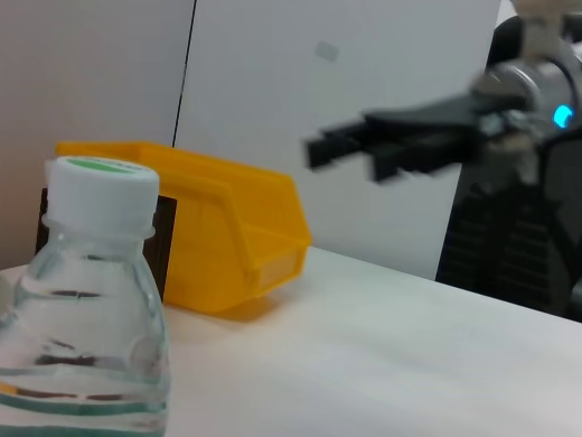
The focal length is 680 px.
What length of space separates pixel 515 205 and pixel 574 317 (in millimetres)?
526

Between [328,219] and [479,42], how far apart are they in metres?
0.296

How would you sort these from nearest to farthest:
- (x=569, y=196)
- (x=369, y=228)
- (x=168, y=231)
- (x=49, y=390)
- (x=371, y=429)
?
(x=49, y=390)
(x=371, y=429)
(x=168, y=231)
(x=369, y=228)
(x=569, y=196)

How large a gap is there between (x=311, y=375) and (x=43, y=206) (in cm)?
23.0

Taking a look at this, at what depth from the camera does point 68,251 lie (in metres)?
0.191

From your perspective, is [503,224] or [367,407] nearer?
[367,407]

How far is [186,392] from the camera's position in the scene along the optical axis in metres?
0.451

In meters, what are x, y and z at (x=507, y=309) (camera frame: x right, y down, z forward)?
(0.245, 0.103, 0.791)

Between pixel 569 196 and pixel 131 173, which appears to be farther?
pixel 569 196

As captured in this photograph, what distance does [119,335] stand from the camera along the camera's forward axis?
195 mm

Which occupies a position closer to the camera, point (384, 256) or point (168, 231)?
point (168, 231)

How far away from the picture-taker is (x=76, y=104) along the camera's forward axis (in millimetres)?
739

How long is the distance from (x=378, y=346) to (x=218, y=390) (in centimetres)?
18.6

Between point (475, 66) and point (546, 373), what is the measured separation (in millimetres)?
405

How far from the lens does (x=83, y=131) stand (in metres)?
0.761

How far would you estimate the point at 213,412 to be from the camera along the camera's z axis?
431 millimetres

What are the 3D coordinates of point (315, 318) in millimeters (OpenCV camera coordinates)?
(22, 94, 640)

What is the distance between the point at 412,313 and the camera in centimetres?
71.1

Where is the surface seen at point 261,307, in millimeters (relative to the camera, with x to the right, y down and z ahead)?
(-28, 84, 640)

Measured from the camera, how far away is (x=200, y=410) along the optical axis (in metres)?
0.431

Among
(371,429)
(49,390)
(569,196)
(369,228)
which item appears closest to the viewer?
(49,390)

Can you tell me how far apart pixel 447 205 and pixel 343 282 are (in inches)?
8.14

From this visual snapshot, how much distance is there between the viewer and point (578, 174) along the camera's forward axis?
168.1 cm
